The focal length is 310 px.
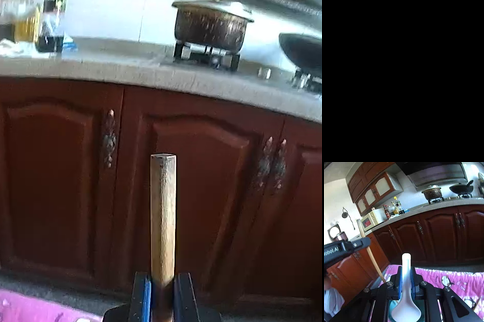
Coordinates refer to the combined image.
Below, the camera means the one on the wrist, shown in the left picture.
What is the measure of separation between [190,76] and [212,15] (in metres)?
0.252

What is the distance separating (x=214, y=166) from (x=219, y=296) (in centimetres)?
47.1

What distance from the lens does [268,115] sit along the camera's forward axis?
0.730 m

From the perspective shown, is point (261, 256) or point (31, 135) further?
point (261, 256)

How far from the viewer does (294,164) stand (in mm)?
771

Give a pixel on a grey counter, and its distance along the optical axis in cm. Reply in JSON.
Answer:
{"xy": [72, 66], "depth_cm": 69.9}

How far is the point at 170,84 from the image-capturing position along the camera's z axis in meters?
0.704

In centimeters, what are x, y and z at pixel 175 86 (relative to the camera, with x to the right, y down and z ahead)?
(3.3, -17.0, 70.4)

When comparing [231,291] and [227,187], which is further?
[231,291]

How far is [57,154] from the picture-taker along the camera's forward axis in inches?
31.38

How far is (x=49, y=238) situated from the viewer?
90.6cm

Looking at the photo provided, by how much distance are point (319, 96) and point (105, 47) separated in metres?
0.766

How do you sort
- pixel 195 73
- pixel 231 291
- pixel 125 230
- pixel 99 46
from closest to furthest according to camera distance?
pixel 195 73 < pixel 125 230 < pixel 231 291 < pixel 99 46

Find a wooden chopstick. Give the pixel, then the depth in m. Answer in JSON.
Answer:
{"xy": [163, 222], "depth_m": 0.121}

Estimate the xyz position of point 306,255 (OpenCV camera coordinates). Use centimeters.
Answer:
(45.9, 28.2, 87.6)

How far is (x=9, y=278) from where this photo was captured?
997 mm

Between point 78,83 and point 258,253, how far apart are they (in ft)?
2.264

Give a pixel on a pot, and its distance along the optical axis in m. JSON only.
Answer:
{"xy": [212, 21], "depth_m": 0.809}

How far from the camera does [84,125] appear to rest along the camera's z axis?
765mm

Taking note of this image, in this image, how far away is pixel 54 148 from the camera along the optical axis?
2.595 feet
